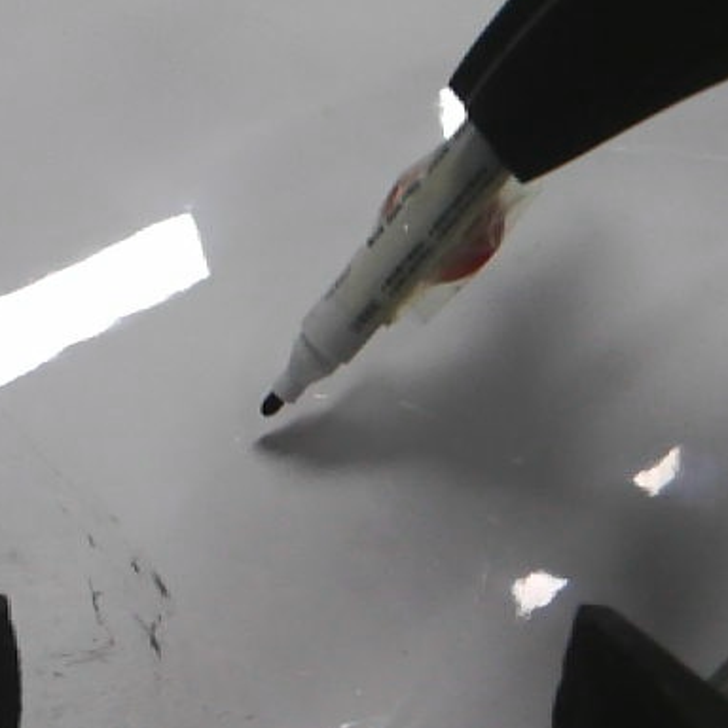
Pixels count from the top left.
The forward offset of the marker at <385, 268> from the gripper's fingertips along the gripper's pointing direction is 0.110 meters.
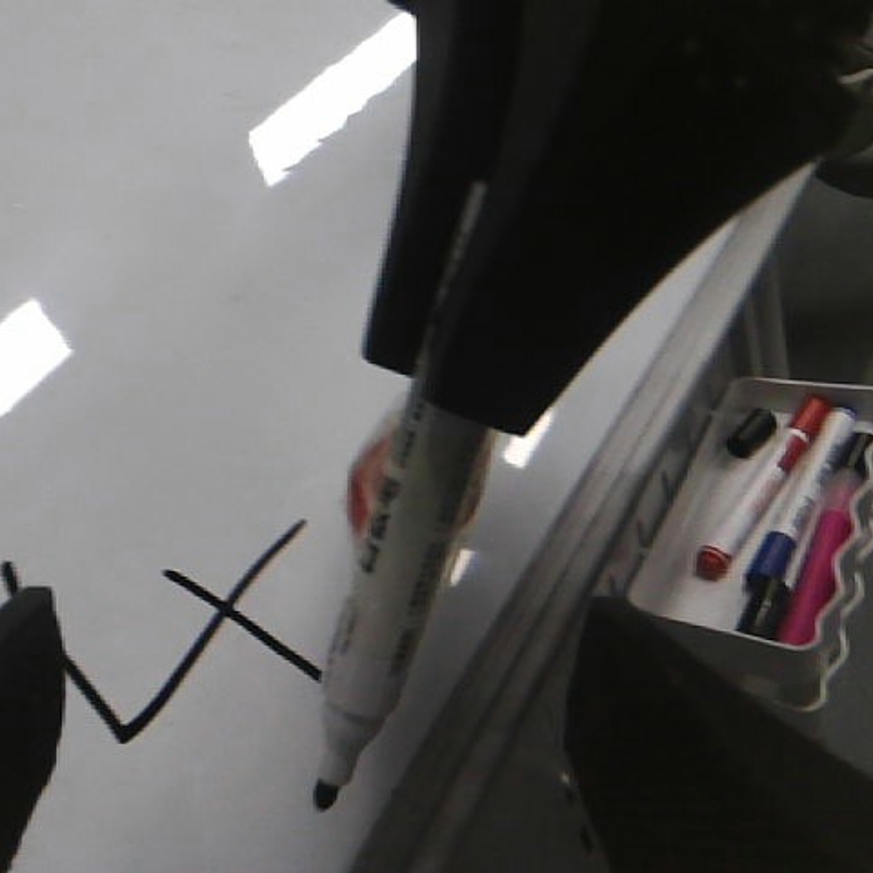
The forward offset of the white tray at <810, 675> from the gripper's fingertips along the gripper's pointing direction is 0.235 meters.
